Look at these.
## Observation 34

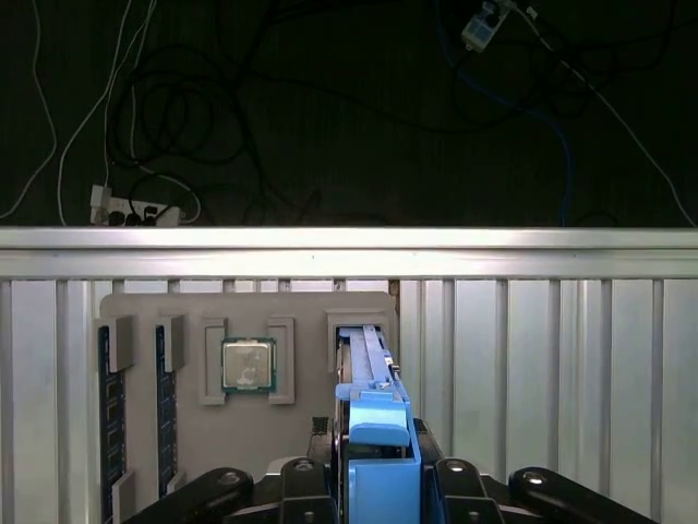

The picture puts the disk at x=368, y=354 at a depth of 8 inches.
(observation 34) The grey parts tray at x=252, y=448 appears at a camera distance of 12 inches.
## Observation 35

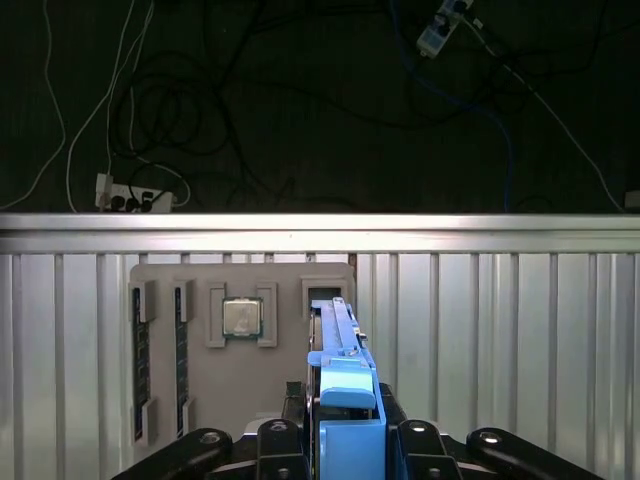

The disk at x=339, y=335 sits 7 inches from the camera.
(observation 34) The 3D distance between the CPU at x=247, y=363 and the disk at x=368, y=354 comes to 5 inches.
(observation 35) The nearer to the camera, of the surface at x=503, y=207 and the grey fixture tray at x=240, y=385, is the grey fixture tray at x=240, y=385.
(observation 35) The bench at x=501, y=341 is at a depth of 15 inches.
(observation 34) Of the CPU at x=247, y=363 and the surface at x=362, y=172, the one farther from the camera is the surface at x=362, y=172.
